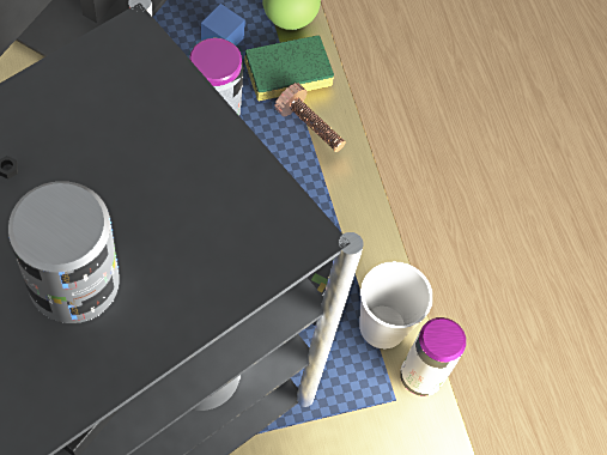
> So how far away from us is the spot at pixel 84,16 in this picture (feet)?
5.0 feet or so.
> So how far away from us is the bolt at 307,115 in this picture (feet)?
4.8 feet or so.
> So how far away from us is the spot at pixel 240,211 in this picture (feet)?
3.0 feet or so.
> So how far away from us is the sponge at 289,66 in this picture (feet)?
4.9 feet or so.
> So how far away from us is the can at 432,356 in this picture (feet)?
4.0 feet or so.
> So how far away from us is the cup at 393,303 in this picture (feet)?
4.5 feet or so.
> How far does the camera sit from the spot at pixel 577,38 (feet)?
About 7.7 feet.
